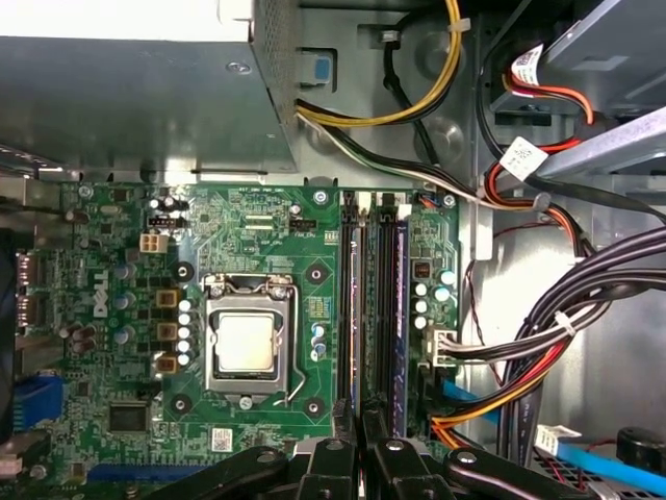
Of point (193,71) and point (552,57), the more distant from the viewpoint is point (552,57).
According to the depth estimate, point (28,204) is 0.206 m from the camera.
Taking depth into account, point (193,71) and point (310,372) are 0.171 m apart.
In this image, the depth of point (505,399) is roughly 0.184 m.
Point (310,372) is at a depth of 0.233 m.
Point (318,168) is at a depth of 0.244 m.
